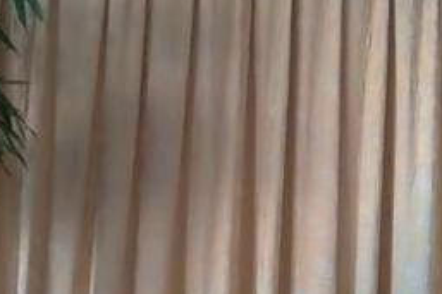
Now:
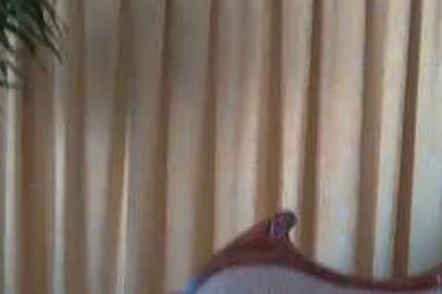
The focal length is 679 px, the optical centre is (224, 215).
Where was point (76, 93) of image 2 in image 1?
[44, 200]
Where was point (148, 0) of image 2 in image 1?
[121, 109]
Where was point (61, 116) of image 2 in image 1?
[27, 223]
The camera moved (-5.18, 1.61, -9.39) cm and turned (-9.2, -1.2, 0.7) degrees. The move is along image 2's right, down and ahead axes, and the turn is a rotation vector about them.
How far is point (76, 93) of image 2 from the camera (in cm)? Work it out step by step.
In image 1: (44, 200)
Lens distortion: small
Corrected for the turn = (44, 200) rotated by (9.2, 1.2, -0.7) degrees = (56, 92)
Disparity in x = 56 - 76 = -20 px
Pixels from centre = 56 - 224 = -168 px
Depth = (focal length * move right - pixels from centre * move ahead) / disparity = (679 * (-5.18) - (-168) * (-9.39)) / (-20) = (-3517.22 - 1577.52) / (-20) = -5094.74 / (-20) = 254.7 cm
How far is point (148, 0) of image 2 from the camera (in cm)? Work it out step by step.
In image 1: (121, 109)
Lens distortion: small
Corrected for the turn = (121, 109) rotated by (9.2, 1.2, -0.7) degrees = (130, -5)
Disparity in x = 130 - 148 = -18 px
Pixels from centre = 130 - 224 = -94 px
Depth = (focal length * move right - pixels from centre * move ahead) / disparity = (679 * (-5.18) - (-94) * (-9.39)) / (-18) = (-3517.22 - 882.66) / (-18) = -4399.88 / (-18) = 244.4 cm
